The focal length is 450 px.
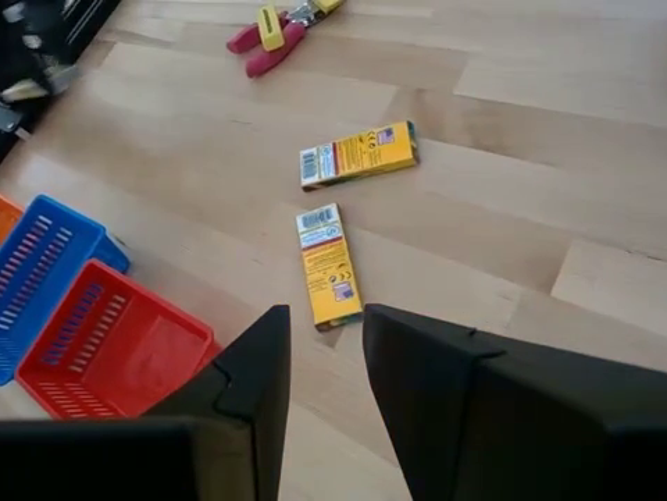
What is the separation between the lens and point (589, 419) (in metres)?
0.041

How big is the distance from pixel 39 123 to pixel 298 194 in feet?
1.383

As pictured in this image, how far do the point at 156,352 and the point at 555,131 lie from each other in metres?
0.356

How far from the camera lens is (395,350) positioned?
0.291ft

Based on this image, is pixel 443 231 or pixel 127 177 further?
pixel 127 177

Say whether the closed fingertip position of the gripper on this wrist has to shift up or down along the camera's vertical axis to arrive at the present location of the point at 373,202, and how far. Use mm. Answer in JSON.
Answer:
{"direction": "up", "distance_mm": 57}

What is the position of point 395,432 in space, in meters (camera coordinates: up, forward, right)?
(-0.035, 0.089, 0.012)

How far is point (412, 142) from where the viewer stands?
0.371m

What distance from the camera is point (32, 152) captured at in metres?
0.547

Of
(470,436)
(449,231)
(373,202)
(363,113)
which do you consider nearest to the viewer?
(470,436)

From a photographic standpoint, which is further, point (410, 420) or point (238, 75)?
point (238, 75)

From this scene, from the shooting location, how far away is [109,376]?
368 mm

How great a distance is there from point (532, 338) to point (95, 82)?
1.917 ft

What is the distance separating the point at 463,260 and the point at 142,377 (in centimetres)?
27.0

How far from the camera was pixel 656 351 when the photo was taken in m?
0.276

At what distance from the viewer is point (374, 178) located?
379 mm

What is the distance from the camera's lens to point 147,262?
414 millimetres

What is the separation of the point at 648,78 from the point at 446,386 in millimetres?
375

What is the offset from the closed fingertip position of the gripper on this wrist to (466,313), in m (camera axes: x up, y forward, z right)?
(-0.024, 0.204, 0.088)

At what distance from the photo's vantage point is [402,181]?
1.213ft

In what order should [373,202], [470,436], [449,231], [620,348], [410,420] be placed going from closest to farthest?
[470,436]
[410,420]
[620,348]
[449,231]
[373,202]

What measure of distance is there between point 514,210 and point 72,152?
0.491m

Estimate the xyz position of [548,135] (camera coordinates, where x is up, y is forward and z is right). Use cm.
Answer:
(8.5, 35.0, 15.8)

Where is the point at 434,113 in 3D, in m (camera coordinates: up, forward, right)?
(0.115, 0.387, 0.083)

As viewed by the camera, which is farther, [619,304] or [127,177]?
[127,177]

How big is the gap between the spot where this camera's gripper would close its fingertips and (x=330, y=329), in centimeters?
23.0

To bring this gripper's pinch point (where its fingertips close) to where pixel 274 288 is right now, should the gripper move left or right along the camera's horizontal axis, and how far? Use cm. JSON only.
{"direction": "left", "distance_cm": 4.8}
